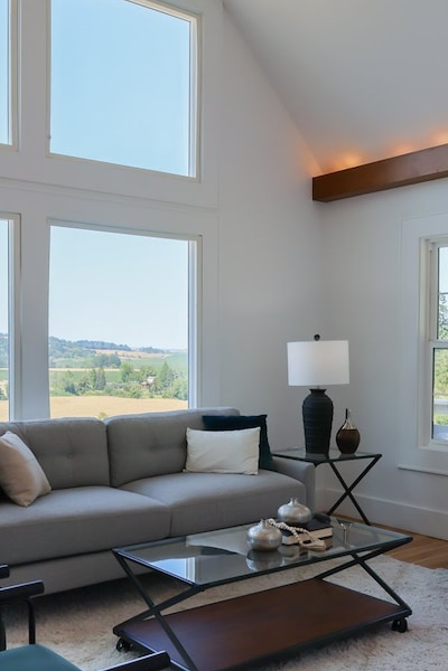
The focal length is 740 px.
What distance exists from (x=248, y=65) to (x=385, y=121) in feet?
3.72

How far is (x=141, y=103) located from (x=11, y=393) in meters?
2.17

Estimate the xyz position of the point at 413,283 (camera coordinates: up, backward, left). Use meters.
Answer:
(0.37, -5.44, -1.37)

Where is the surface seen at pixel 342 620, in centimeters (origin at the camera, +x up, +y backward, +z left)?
(-128, -326, -53)

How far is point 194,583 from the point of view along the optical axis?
2.68 meters

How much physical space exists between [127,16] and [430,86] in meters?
2.07

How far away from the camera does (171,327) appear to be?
17.4 ft

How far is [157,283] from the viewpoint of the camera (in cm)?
524

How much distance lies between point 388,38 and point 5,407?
3372 millimetres

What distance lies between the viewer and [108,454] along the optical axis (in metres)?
4.40

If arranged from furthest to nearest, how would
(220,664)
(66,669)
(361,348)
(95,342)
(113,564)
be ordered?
(361,348) → (95,342) → (113,564) → (220,664) → (66,669)

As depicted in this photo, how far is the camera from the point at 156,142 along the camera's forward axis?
17.1ft

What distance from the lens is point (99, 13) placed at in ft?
16.2

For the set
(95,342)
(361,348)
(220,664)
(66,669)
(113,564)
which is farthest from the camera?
(361,348)

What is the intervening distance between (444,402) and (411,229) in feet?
4.16

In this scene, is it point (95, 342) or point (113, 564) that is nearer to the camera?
point (113, 564)

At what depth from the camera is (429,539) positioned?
5.13 m

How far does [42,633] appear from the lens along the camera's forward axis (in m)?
3.25

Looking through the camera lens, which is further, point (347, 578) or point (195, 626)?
point (347, 578)

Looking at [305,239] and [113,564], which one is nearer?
[113,564]

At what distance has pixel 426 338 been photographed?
5.41 m

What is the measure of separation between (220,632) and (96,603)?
0.88m

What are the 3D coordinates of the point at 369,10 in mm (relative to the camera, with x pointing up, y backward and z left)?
(2041, -4830, -909)
